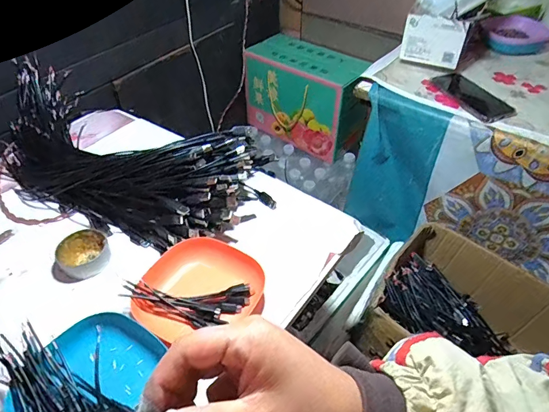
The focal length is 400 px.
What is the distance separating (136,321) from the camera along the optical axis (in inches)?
17.20

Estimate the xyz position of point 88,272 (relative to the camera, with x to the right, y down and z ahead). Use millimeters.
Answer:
(-239, 86, 516)

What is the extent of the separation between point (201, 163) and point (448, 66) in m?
0.548

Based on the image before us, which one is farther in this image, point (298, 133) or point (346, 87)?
point (298, 133)

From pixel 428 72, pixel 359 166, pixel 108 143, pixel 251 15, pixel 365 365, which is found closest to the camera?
pixel 365 365

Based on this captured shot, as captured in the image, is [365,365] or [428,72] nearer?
[365,365]

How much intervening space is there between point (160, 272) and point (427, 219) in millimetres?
612

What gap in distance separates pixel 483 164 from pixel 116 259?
637mm

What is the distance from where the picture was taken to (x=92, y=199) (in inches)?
22.54

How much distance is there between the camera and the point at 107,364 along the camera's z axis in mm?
426

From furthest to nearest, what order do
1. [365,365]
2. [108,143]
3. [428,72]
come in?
[428,72] > [108,143] > [365,365]

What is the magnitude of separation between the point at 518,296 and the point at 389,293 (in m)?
0.308

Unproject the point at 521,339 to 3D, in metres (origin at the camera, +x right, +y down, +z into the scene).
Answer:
(0.510, 0.276, 0.826)

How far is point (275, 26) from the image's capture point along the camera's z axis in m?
1.131

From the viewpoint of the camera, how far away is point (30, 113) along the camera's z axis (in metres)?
0.669

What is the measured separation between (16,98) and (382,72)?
0.673m

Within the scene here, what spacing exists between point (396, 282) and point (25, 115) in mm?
685

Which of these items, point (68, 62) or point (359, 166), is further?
point (359, 166)

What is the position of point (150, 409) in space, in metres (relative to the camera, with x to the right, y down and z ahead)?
(-0.069, 0.114, 0.222)

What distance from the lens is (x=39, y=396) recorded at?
1.248 ft

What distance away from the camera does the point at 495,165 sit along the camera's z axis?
0.712m

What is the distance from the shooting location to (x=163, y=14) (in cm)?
84.4

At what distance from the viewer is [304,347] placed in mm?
249
